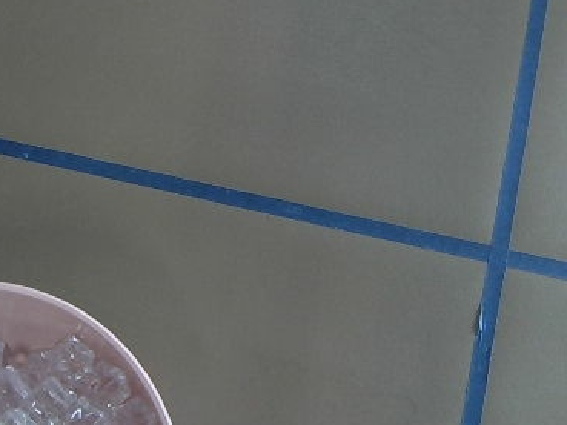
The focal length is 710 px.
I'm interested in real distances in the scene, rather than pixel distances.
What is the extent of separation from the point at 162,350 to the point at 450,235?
0.591 ft

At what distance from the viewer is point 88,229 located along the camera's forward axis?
42.3 cm

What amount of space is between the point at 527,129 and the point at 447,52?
6.7 centimetres

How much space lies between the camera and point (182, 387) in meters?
0.406

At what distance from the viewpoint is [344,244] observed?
42.0 centimetres

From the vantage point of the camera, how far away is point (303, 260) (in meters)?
0.419

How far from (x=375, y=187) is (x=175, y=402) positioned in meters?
0.170

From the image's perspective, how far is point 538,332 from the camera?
41.1cm

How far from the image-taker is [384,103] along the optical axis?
1.430 feet

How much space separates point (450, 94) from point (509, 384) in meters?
0.172

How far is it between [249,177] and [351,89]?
8.3 cm

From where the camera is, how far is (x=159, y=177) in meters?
0.428

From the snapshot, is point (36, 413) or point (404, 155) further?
point (404, 155)

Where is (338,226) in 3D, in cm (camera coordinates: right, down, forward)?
(3.3, 0.8, 42.2)

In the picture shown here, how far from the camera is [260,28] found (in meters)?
0.446

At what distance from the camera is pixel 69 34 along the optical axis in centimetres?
44.6

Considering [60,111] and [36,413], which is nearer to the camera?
[36,413]

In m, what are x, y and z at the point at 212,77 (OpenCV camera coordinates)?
(-0.044, -0.085, 0.440)

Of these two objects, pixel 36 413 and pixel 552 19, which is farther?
pixel 552 19

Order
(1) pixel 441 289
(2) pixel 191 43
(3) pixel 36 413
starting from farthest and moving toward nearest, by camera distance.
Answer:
(2) pixel 191 43
(1) pixel 441 289
(3) pixel 36 413

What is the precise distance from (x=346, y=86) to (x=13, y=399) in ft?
0.852

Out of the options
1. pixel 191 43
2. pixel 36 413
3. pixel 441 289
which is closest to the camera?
pixel 36 413

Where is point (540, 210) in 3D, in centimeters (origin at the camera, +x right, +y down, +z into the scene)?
(15.0, -0.1, 42.3)
